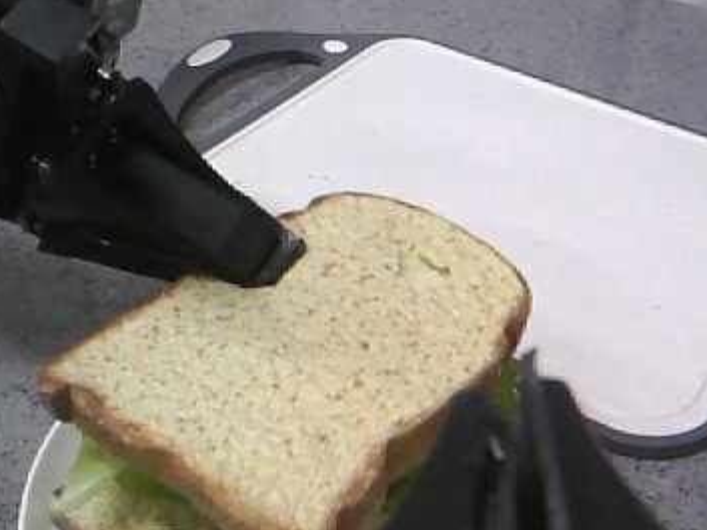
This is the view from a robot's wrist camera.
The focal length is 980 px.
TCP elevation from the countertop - 22.5 cm
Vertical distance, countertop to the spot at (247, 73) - 0.0 cm
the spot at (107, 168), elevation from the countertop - 12.1 cm
